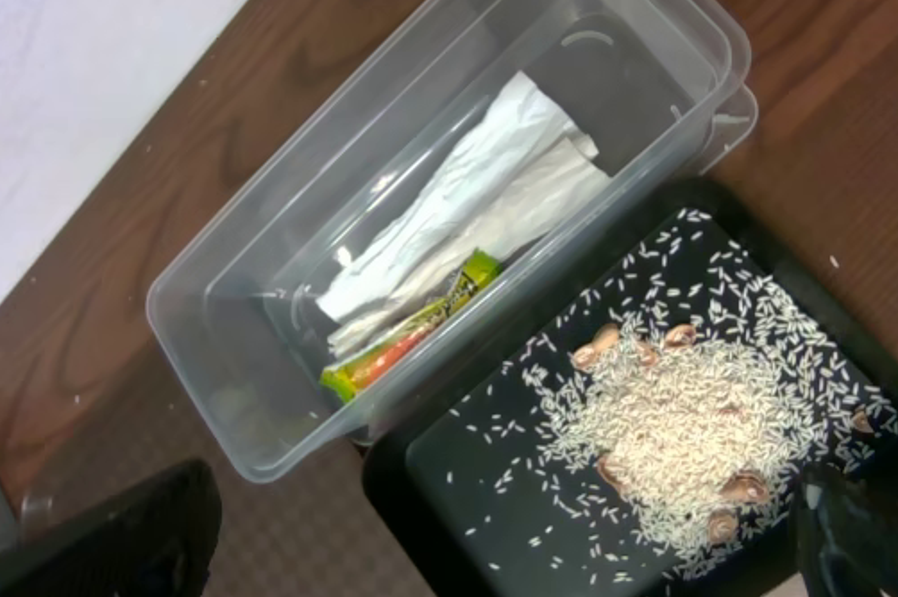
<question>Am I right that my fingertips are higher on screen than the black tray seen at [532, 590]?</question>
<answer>yes</answer>
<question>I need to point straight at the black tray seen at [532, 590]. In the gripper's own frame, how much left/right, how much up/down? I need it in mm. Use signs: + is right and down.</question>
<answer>(20, 238)</answer>
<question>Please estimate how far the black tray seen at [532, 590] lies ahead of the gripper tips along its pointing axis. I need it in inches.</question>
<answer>7.0</answer>
